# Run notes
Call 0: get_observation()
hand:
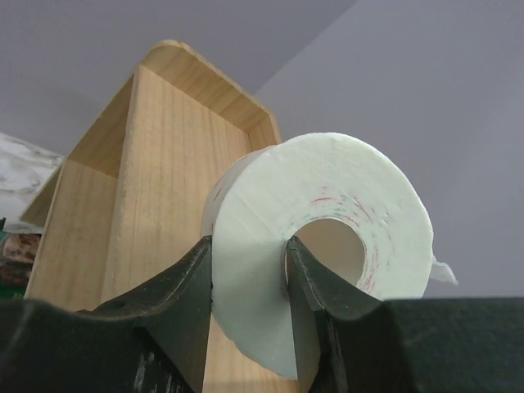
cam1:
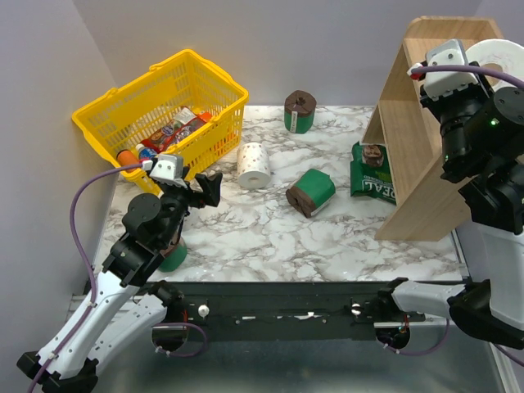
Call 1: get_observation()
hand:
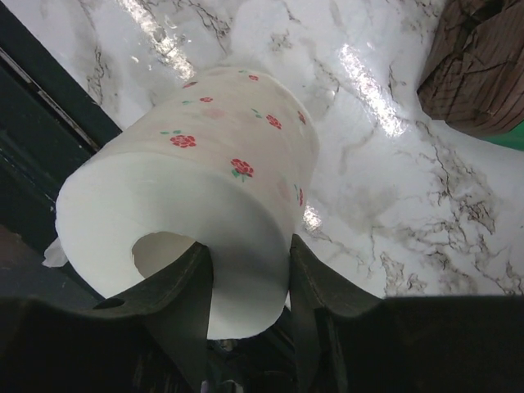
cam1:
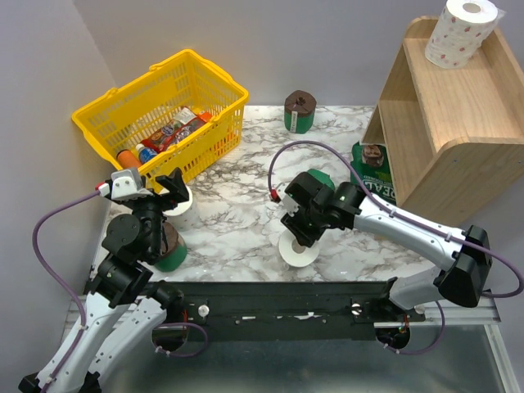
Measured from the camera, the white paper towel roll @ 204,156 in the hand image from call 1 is 4.3 inches away.
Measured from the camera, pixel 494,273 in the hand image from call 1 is 12.3 inches away.
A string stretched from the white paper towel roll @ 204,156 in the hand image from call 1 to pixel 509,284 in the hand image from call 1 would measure 13.8 inches.
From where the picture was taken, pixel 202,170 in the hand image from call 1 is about 4.1 inches away.
